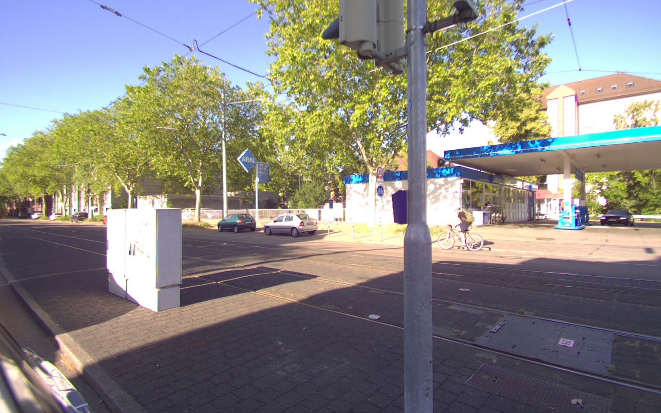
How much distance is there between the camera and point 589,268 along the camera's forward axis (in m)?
7.96

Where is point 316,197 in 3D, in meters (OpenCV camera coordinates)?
(-0.81, -0.68, 31.33)

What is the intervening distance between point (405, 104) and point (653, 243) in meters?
17.6

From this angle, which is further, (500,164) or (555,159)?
(500,164)

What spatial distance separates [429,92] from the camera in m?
1.93

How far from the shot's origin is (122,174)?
4160cm

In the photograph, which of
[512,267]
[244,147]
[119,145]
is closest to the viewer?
[512,267]

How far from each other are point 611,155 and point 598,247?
12667 millimetres

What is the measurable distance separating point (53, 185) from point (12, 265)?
213 ft

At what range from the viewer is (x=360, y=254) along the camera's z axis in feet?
35.2

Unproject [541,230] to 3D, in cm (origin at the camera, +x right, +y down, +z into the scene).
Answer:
(1284, 143, 2045)

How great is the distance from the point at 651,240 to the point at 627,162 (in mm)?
13520

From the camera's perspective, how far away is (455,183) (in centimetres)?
2287

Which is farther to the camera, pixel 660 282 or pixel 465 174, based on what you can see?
pixel 465 174

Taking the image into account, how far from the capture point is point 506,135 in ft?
159

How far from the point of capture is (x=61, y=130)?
50.4 metres

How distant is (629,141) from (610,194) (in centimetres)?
2867

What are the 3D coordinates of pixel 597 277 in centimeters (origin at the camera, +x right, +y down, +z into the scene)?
(546, 141, 689)

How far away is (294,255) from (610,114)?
5293 cm

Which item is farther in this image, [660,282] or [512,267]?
[512,267]

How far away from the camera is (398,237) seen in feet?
61.4

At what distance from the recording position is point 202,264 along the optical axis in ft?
29.7

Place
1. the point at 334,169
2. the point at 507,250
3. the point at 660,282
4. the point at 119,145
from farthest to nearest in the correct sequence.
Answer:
the point at 334,169
the point at 119,145
the point at 507,250
the point at 660,282
